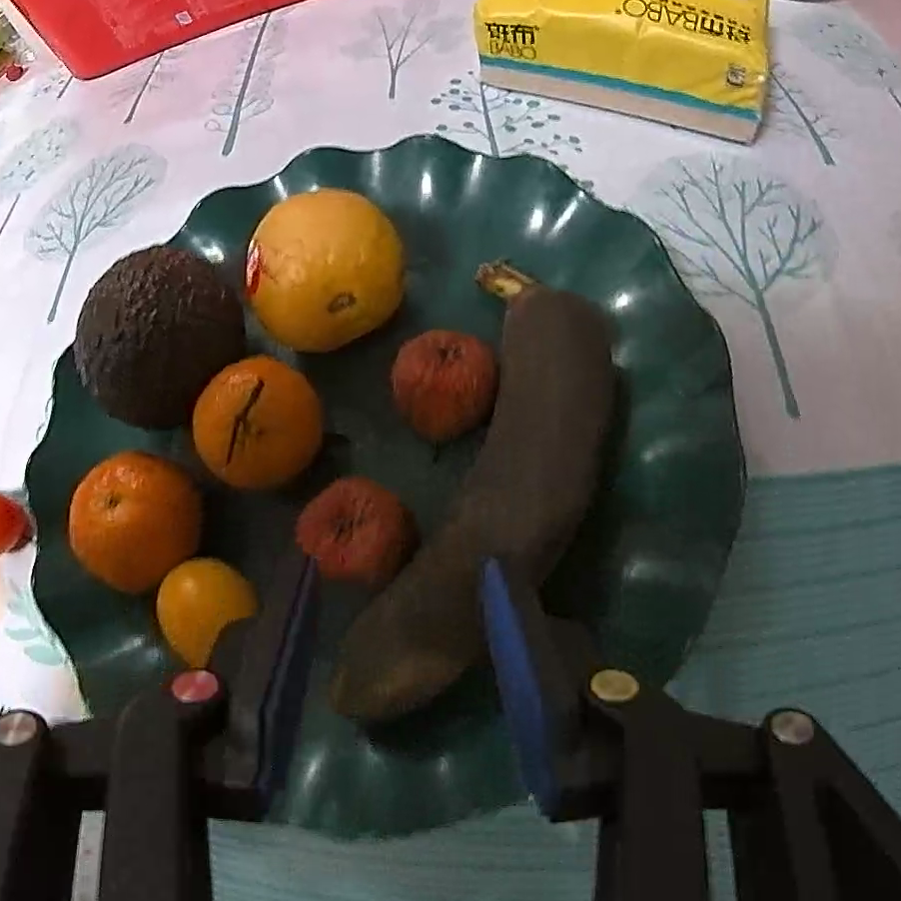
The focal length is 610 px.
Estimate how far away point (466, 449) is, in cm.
18.3
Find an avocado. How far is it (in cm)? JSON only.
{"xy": [162, 321], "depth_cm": 17.5}
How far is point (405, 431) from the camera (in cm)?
19.1
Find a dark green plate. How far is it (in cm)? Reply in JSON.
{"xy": [639, 572], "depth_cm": 14.3}
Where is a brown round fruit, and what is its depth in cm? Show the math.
Position in the image: (446, 375)
Opposite edges: (444, 331), (444, 442)
Span in pixels = 442 - 331 = 111 px
Real span ~ 3.2 cm
Depth = focal length * real span / span in pixels = 610 * 3.2 / 111 = 17.6 cm
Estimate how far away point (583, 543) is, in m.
0.15
